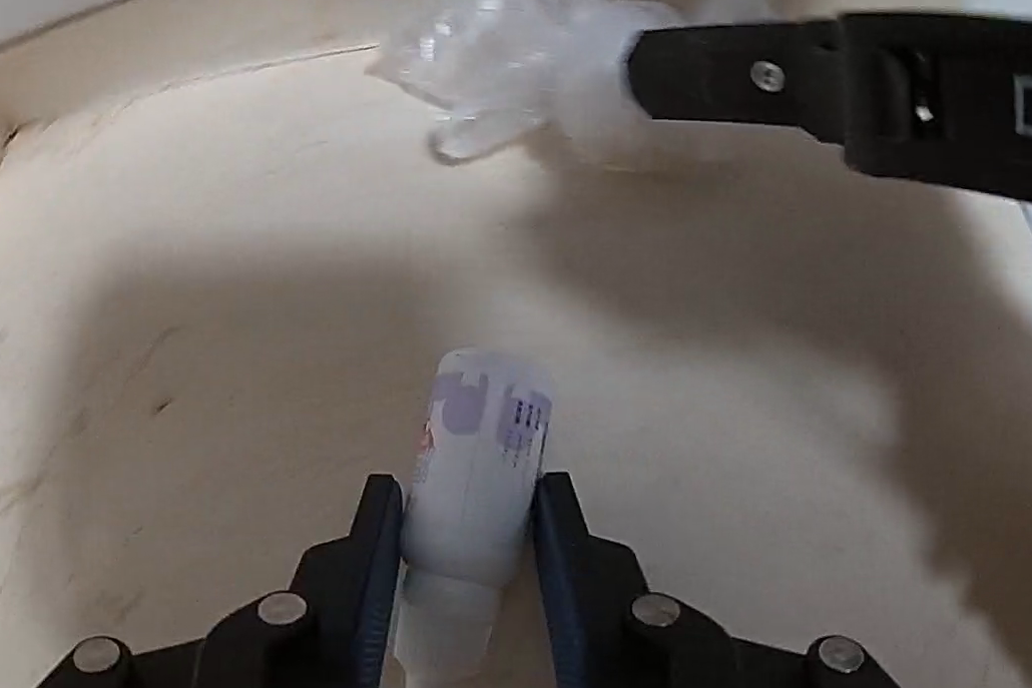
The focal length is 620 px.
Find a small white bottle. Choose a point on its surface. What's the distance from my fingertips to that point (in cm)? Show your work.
Where the fingertips would meet: at (456, 500), depth ~ 13.1 cm
Small white bottle: at (485, 431), depth ~ 10.6 cm
Ahead = object depth - fingertip depth = 10.6 - 13.1 = -2.5 cm
Right of the fingertips ~ 0.5 cm
Down from the fingertips ~ -1.9 cm
Distance = sqrt(ahead**2 + right**2 + down**2) = sqrt((-2.5)**2 + 0.5**2 + (-1.9)**2) = 3.2 cm
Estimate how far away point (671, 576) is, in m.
0.106
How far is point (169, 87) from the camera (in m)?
0.171
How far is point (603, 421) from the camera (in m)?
0.119
